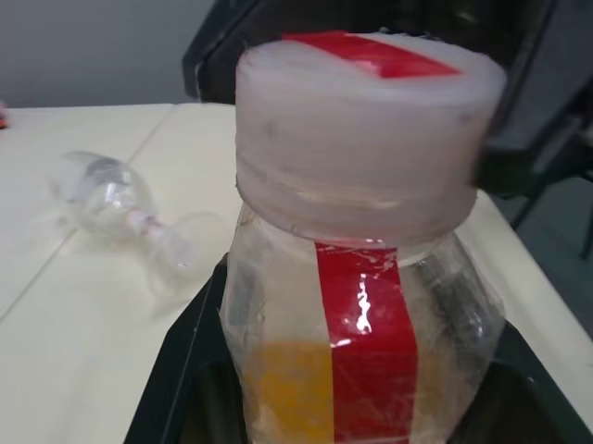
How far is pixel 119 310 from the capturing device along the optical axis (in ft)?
0.862

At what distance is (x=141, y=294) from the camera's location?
27.2 cm

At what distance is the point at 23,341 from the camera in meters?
0.245

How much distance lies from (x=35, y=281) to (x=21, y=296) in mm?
16

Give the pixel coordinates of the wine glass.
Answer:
(120, 199)

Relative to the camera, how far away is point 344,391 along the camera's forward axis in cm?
5.7

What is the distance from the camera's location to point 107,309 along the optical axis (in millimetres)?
264

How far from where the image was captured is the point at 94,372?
0.738 ft

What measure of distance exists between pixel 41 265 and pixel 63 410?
0.483ft

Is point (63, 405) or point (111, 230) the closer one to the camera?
point (63, 405)

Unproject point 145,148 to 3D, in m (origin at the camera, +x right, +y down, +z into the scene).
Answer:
(-0.202, -0.099, 0.478)

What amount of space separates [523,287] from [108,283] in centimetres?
31.7

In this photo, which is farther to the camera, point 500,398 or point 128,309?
point 128,309

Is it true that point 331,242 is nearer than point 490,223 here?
Yes

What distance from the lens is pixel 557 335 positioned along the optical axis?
9.41 inches

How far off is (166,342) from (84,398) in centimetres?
19.9

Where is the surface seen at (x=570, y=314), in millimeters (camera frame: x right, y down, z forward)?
(187, 63, 252)

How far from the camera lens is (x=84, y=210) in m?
0.285
